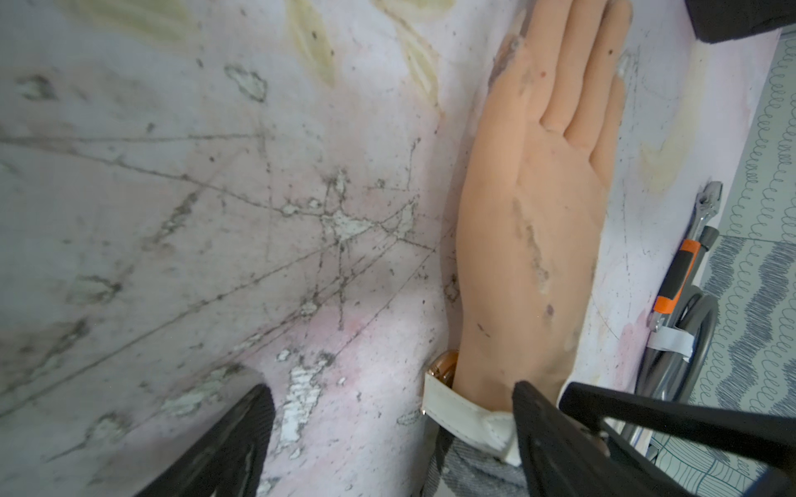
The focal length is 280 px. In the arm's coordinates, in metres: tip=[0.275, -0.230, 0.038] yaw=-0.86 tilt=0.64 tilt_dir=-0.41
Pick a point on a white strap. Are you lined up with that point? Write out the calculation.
White strap: at (485, 428)
Spot straight below the gripper: (360, 362)
Error right in the picture ≈ 0.034 m
Error up in the picture ≈ -0.019 m
Picture right, in the arm's axes = (cos(yaw), sin(yaw)) = (cos(-0.86), sin(-0.86)) = (0.652, -0.758)
Picture up, in the arm's axes = (-sin(yaw), cos(yaw)) = (0.758, 0.652)
Move = error right × picture right + error up × picture up = 0.034 × (0.652, -0.758) + (-0.019) × (0.758, 0.652) = (0.008, -0.038) m
Goal = tip + move = (0.275, -0.230) + (0.008, -0.038) = (0.283, -0.268) m
Distance to move = √(0.008² + (-0.038)²) = 0.039 m
Lined up (within 0.02 m)? 0.039 ≥ 0.02, so no
